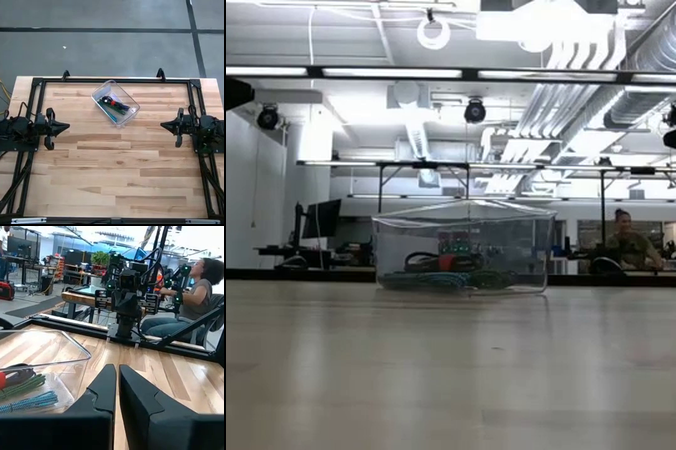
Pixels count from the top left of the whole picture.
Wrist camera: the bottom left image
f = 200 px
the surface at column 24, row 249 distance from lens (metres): 4.890
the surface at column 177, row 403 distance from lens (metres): 0.065
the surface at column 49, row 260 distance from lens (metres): 5.143
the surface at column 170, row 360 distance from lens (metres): 0.702
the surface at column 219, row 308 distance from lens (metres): 0.714
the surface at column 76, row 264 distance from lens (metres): 4.989
